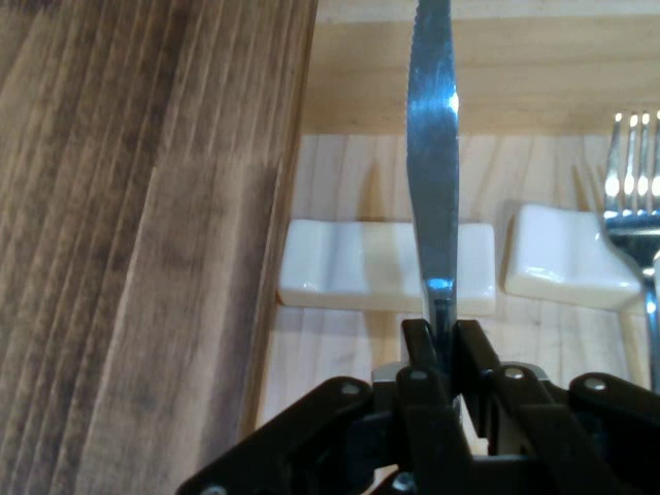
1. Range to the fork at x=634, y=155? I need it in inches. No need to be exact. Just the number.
12
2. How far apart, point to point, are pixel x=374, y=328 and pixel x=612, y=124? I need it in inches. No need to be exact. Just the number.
6
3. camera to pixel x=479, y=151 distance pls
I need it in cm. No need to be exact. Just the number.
35
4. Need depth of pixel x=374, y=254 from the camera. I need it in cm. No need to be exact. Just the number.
30
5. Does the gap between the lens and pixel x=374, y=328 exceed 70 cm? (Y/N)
N
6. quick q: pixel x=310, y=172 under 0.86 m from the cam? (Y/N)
Y
